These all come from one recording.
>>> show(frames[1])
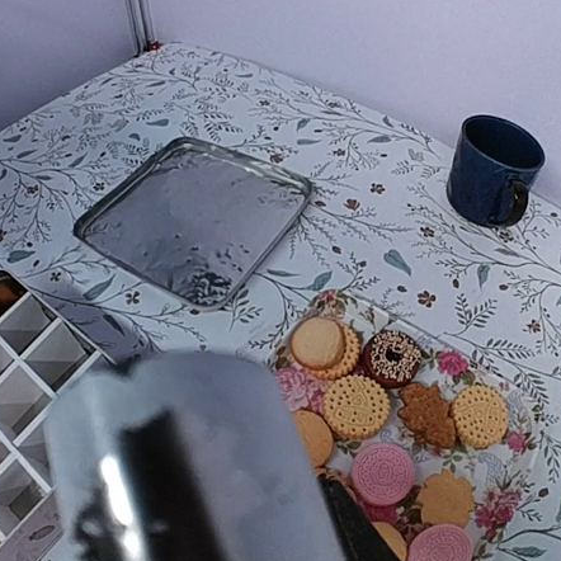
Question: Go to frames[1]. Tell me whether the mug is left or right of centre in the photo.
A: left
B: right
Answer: B: right

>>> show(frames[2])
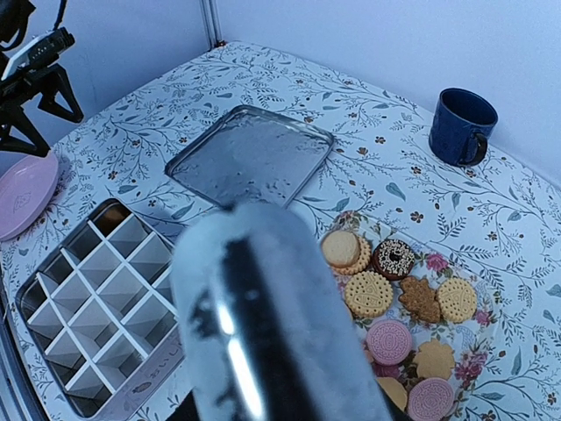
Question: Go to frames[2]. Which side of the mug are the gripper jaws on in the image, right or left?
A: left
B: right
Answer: A: left

